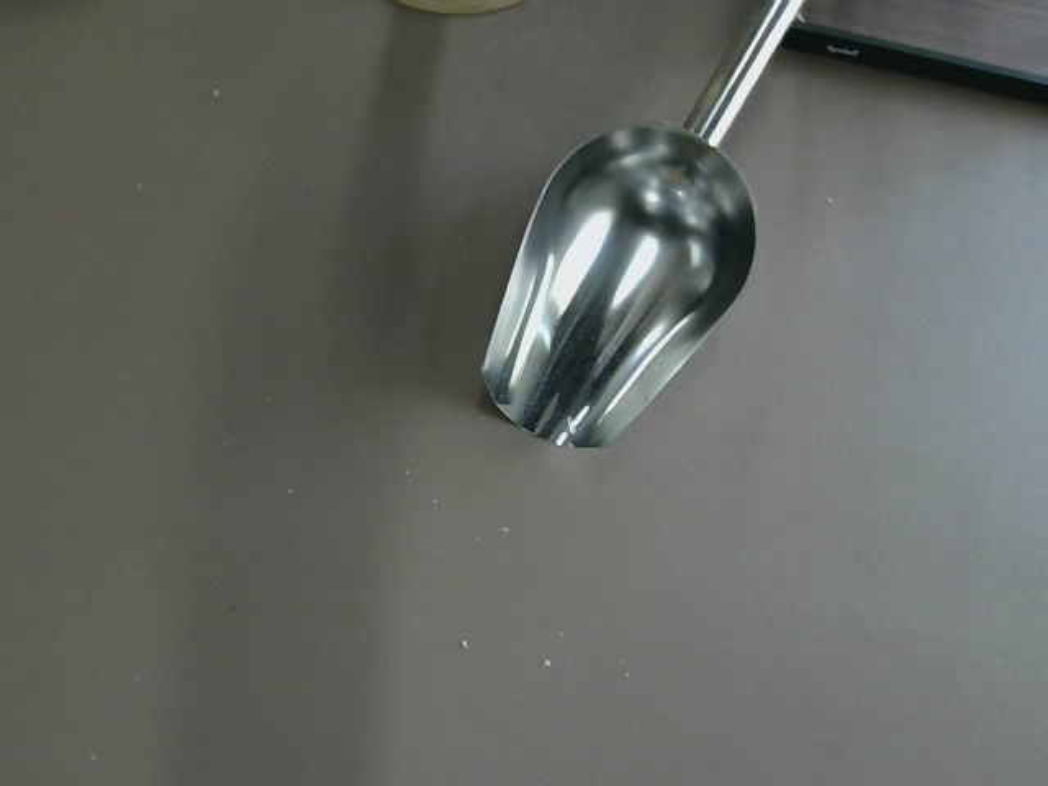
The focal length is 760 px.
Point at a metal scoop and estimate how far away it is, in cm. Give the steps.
Position in the image: (634, 257)
Endpoints: (553, 440), (720, 63)
Apparent size = sqrt((720 - 553)^2 + (440 - 63)^2) = 412 px
True size: about 20.2 cm
Distance from the camera = focal length * true size / apparent size = 760 * 20.2 / 412 = 37.3 cm
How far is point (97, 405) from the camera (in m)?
0.349
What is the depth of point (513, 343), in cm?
34.4
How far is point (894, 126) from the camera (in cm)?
38.4
